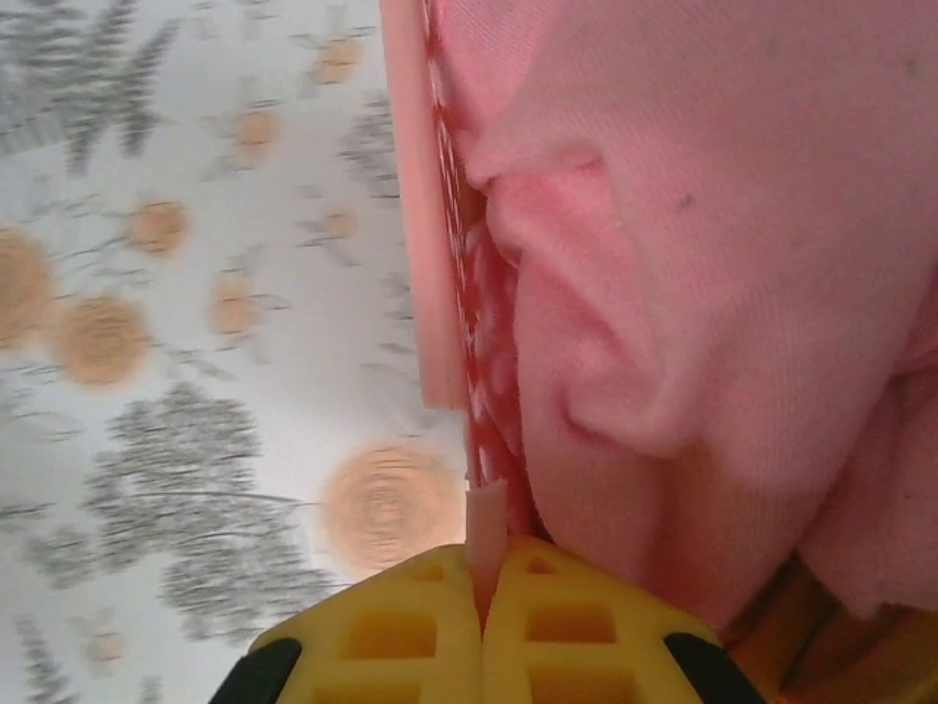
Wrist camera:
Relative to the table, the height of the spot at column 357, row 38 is 0mm.
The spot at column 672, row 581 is 72mm above the table.
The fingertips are 71mm off the table.
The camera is 168mm above the table.
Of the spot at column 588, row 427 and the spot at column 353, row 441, the spot at column 588, row 427 is higher.
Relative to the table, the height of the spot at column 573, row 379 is 84mm.
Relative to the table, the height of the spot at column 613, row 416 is 88mm.
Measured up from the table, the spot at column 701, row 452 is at 87mm.
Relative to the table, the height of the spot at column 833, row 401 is 96mm.
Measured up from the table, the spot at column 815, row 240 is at 103mm.
